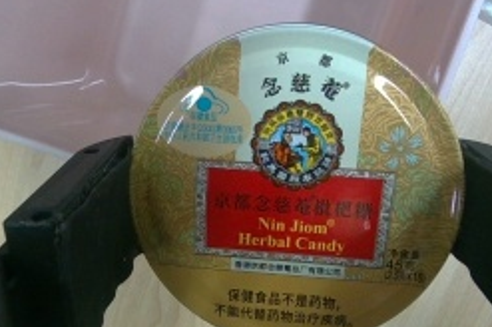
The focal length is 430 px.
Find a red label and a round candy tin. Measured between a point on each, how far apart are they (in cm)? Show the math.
Red label: at (267, 218), depth ≈ 8.7 cm
Round candy tin: at (295, 172), depth ≈ 8.4 cm
Gap across the image ≈ 1.1 cm
Depth gap = 8.7 - 8.4 = 0.3 cm
Distance = √(gap across the image² + depth gap²) = √(1.1² + 0.3²) = 1.1 cm
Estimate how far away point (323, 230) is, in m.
0.087
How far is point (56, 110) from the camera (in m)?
0.174
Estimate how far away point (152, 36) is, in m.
0.256
